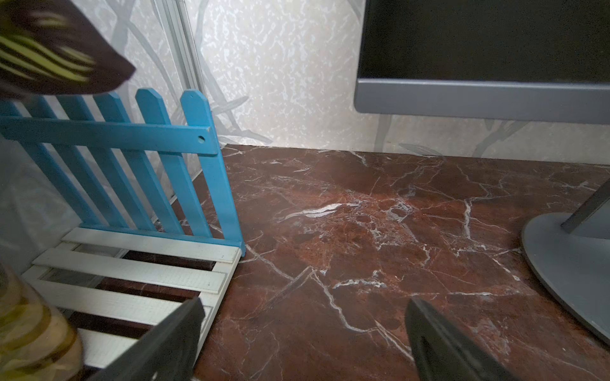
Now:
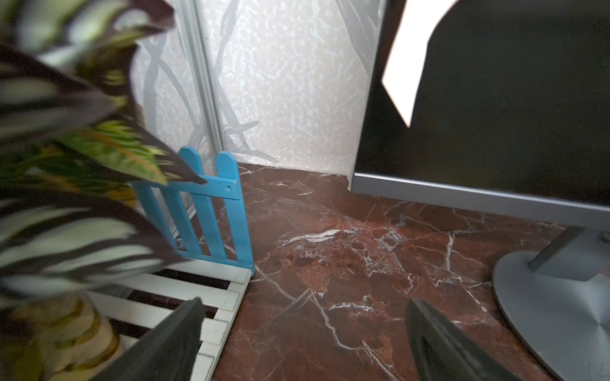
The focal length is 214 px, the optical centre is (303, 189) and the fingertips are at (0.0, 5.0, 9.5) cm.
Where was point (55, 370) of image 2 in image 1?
out of view
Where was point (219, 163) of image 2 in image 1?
[187, 107]
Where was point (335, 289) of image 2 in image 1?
[339, 266]
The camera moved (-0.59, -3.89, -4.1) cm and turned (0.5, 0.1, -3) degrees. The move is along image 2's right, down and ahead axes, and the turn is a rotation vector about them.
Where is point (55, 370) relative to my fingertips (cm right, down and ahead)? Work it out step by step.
Same point in image 1: out of view, so can't triangulate
Depth by eye ≈ 16.4 cm
Right of the camera ≈ -19.1 cm
Down from the camera ≈ 13.0 cm
From the fingertips = (right, down, depth) - fingertips = (-19.1, 13.0, 16.4) - (0.0, 5.0, 9.5) = (-19.1, 8.0, 6.9) cm
Is that point where the fingertips would close? no
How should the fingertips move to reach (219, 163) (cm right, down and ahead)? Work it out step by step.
Same point in image 1: (187, 107)
Lens distortion: small
Without the rotation = (187, 107) rotated by (-0.5, -0.1, 3) degrees = (191, 103)
Parallax in y = 103 - 163 = -60 px
Pixels from centre = 103 - 189 = -86 px
Depth = (focal length · move down - pixels from centre · move ahead) / parallax = (214 · (-3.89) - (-86) · (-4.1)) / (-60) = (-832.46 - 352.6) / (-60) = -1185.06 / (-60) = 19.8 cm
Right of the camera = (x - centre x) · depth / focal length = (219 - 303) · 19.8 / 214 = -7.8 cm
Down from the camera = (y - centre y) · depth / focal length = (163 - 189) · 19.8 / 214 = -2.4 cm
From the fingertips = (right, down, depth) - fingertips = (-7.8, -2.4, 19.8) - (0.0, 5.0, 9.5) = (-7.8, -7.4, 10.3) cm
Is that point where the fingertips would close? no
